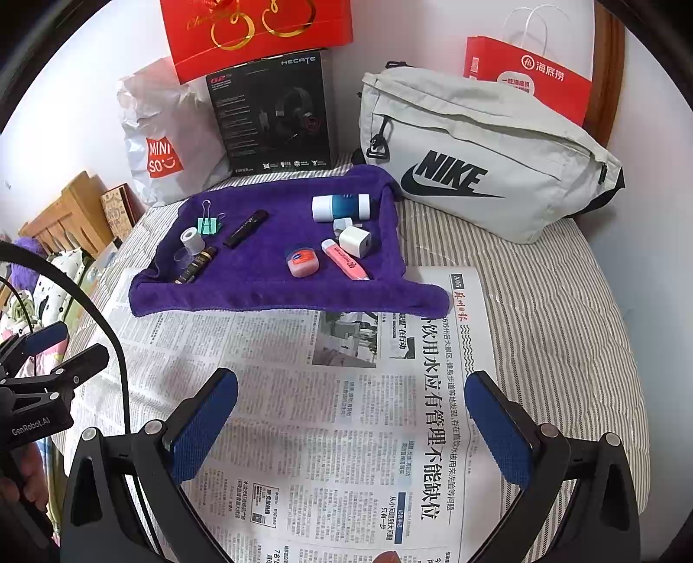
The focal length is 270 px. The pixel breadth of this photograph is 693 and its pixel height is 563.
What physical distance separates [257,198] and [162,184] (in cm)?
23.2

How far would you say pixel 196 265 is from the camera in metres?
0.31

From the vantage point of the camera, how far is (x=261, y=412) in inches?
8.36

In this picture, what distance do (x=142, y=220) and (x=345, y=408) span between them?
1.879 ft

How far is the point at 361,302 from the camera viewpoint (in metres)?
0.26

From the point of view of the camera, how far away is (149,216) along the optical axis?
17.26 inches

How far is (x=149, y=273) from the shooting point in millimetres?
283

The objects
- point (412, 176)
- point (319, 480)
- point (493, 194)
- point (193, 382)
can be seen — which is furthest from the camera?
point (412, 176)

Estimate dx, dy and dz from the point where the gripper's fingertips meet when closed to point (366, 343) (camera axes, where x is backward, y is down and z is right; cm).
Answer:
(-12.2, 1.0, 1.3)

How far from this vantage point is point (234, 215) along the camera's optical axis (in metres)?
0.39

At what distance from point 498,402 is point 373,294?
0.592 ft

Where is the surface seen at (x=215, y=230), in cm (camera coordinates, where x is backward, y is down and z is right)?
(-35.6, -9.7, -20.5)

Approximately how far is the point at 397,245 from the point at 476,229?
15.1cm

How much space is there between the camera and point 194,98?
1.092 feet

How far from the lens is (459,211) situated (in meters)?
0.34

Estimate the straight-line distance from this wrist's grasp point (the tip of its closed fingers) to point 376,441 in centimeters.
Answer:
10.6

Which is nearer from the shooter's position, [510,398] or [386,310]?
[510,398]

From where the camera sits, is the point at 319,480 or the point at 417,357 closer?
the point at 319,480

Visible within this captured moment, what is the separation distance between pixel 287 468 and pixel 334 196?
0.31m

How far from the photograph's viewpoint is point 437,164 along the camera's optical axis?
1.004 ft

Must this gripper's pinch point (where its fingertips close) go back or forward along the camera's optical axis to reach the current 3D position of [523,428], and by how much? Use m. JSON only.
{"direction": "back", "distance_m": 0.067}

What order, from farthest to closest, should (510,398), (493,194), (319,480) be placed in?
(493,194) → (510,398) → (319,480)

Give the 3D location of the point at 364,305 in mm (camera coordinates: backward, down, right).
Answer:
(-263, 11, 12)

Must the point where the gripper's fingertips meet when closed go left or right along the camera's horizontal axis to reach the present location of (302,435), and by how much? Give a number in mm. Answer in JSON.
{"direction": "left", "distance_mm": 43}

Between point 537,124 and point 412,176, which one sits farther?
point 412,176

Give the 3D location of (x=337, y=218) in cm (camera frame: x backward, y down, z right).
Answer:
(-33.6, -9.9, -1.9)

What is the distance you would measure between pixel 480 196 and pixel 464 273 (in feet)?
0.37
